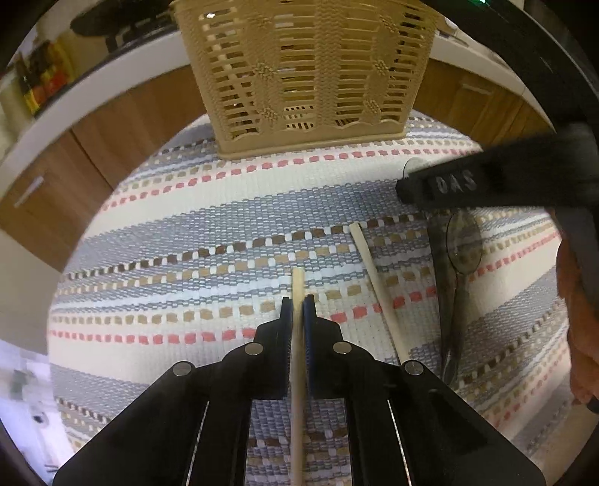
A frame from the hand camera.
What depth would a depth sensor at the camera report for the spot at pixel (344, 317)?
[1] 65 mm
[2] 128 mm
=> 2
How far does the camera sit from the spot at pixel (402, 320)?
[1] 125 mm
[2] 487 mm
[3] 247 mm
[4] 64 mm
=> 1
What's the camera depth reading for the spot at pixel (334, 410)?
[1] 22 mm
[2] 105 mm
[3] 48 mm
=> 2
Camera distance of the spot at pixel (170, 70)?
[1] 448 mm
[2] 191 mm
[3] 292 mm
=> 2
